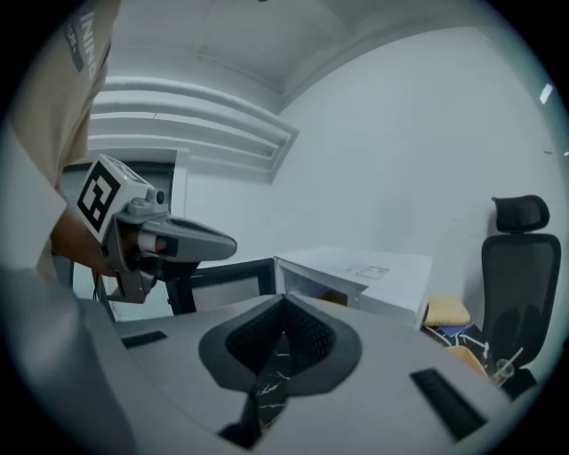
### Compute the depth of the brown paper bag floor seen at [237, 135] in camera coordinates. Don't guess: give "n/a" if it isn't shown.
n/a

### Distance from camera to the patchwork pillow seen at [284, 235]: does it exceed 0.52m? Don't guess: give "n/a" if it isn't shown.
n/a

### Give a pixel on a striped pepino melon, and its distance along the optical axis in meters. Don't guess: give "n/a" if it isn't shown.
n/a

### Find the real distance, not the image one, between the microwave seen at [356, 271] and point [314, 290]. Don't guess: give "n/a" if it isn't shown.
0.352m

